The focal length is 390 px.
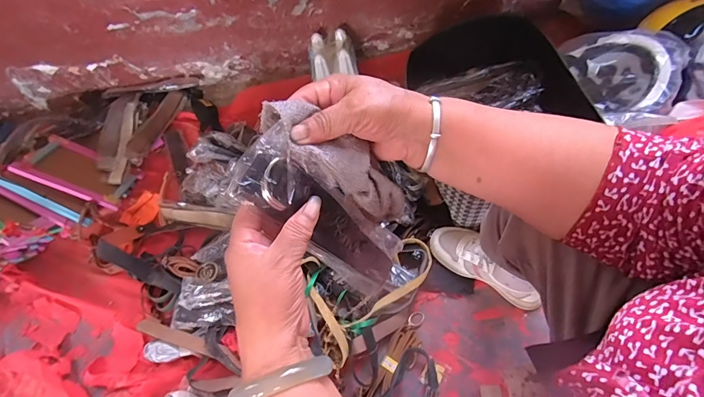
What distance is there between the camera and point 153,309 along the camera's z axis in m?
0.849

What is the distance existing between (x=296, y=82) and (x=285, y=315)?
93.2cm

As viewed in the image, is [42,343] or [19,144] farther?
[19,144]

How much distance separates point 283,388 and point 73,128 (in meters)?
1.090

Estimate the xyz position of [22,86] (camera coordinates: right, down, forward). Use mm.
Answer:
(-909, -308, 1067)

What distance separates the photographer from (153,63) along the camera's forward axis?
105.3 centimetres

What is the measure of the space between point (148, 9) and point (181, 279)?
2.076 ft

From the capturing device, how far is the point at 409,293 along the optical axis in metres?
0.758

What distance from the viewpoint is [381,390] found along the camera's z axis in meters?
0.727

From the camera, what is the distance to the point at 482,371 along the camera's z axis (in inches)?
29.09

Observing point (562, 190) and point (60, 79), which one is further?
point (60, 79)

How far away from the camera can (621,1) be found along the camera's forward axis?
0.925 meters

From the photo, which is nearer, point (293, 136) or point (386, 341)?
point (293, 136)

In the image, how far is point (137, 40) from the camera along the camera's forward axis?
3.213 ft

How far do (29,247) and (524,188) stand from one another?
3.654 feet

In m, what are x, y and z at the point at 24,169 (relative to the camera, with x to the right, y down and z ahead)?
(-0.709, -0.062, 0.836)

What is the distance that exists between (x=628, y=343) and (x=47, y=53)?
128.6 cm

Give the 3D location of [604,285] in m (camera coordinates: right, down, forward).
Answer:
(0.243, 0.083, 0.372)

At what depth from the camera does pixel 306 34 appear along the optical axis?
1.042m

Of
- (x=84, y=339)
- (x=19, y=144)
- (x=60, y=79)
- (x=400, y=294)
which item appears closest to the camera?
(x=400, y=294)

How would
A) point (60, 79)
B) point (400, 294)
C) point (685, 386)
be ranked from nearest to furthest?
point (685, 386), point (400, 294), point (60, 79)

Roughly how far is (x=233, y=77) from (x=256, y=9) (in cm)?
24.2

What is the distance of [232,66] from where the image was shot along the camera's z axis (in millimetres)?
1100
